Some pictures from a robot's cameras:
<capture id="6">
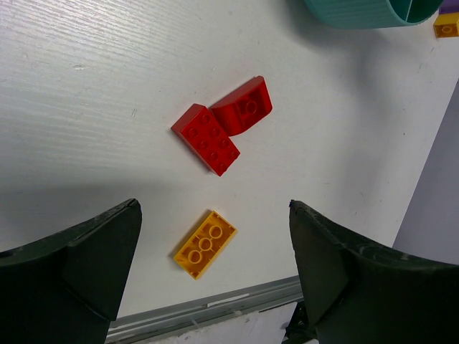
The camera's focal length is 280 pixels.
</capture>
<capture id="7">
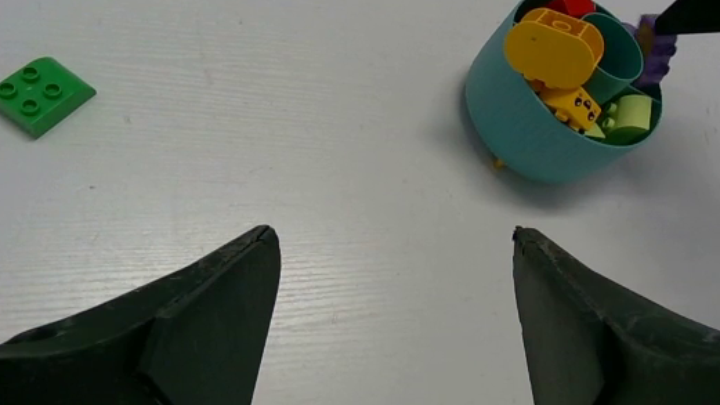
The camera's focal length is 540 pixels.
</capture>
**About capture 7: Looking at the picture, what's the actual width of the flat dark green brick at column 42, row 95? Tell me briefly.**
Roughly 4.4 cm.

